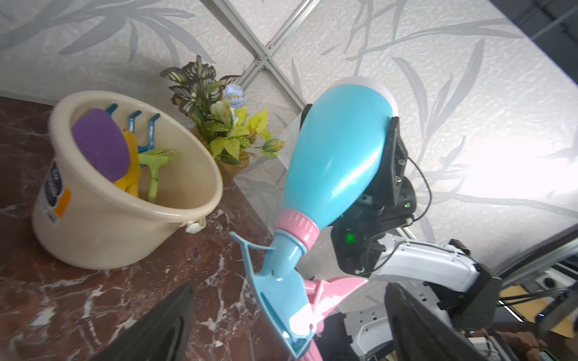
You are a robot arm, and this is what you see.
Operator: what's the real distance the point at <143, 90> to the point at <133, 105>
I need it in mm. Roughly is fine.
Robot: 327 mm
Operator: distance from camera to the point at <133, 105> in mm? Roughly is fine.
Robot: 316 mm
Operator: how far the point at <149, 249> from the point at <52, 201>
I need it in mm. Roughly is fine.
Robot: 127 mm
Operator: Is the point at <149, 249> nearer the camera than the point at <143, 90>, or is it the reverse?
Robot: The point at <149, 249>
